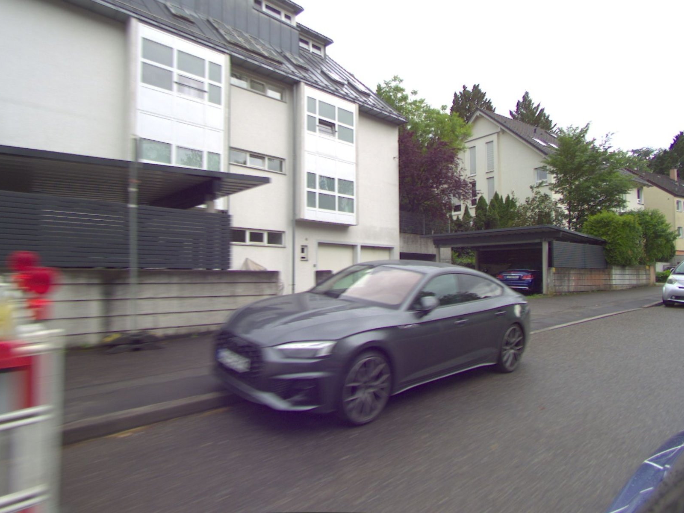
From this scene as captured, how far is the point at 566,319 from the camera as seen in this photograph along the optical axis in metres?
10.1

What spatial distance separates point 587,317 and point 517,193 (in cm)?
1736

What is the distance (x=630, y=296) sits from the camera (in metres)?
15.6

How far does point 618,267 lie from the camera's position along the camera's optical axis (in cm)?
1963

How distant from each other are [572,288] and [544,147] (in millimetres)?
16380

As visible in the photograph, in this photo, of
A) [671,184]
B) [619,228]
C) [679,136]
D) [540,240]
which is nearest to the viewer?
[540,240]

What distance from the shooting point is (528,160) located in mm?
31400

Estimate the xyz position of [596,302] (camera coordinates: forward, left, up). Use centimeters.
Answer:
(1367, -832, -140)

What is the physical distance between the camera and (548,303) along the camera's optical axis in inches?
535

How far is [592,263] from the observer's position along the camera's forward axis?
719 inches

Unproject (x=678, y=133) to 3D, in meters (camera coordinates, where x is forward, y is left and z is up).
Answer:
(81.85, -65.13, 22.34)

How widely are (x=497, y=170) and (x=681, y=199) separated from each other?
1002 inches

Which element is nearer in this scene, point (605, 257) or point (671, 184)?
point (605, 257)

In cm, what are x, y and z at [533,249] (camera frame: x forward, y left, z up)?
(2221, -1036, 39)

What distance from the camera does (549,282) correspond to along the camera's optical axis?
56.3 feet

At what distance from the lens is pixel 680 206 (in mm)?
44386

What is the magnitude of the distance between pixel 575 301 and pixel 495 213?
45.5 feet

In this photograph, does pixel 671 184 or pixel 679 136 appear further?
pixel 679 136

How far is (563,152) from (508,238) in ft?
30.3

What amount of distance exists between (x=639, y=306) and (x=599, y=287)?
5743mm

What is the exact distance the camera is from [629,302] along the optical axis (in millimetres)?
13840

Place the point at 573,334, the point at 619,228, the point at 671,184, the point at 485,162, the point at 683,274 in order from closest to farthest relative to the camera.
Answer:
the point at 573,334
the point at 683,274
the point at 619,228
the point at 485,162
the point at 671,184

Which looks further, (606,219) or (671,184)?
(671,184)
